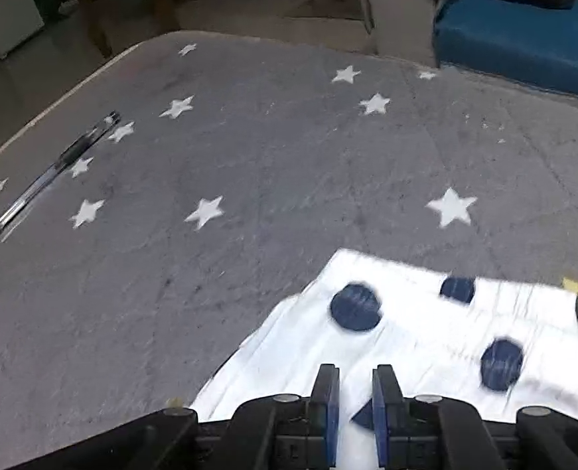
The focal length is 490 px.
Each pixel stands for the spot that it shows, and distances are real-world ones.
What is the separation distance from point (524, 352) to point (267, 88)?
28.4 cm

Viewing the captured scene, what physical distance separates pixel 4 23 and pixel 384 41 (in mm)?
3673

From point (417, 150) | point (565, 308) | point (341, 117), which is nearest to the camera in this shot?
point (565, 308)

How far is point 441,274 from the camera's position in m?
0.215

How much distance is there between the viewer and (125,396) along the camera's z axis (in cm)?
21.5

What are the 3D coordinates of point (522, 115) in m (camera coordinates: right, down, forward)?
(0.143, -0.076, 0.278)

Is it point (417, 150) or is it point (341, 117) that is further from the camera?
point (341, 117)

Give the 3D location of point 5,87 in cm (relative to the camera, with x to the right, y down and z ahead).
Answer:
(-194.2, -99.4, 285.2)

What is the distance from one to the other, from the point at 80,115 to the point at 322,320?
0.369 m

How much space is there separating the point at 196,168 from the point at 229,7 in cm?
252.2

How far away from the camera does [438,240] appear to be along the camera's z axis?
0.229 meters

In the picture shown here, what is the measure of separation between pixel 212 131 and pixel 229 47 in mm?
145

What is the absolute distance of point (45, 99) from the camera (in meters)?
2.369

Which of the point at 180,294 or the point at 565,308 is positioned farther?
the point at 180,294

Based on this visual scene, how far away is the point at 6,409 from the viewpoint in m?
0.227

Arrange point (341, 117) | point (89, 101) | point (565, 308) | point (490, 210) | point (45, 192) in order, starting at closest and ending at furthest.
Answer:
1. point (565, 308)
2. point (490, 210)
3. point (341, 117)
4. point (45, 192)
5. point (89, 101)

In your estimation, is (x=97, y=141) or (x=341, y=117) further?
(x=97, y=141)

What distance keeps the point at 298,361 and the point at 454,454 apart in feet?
0.341

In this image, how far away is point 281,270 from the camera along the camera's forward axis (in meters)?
0.242

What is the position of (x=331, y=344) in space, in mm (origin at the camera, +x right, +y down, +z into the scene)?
(14, 38, 169)

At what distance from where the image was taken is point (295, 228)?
0.848 ft

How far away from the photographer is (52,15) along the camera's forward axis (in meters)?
3.759

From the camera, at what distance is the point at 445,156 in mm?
268
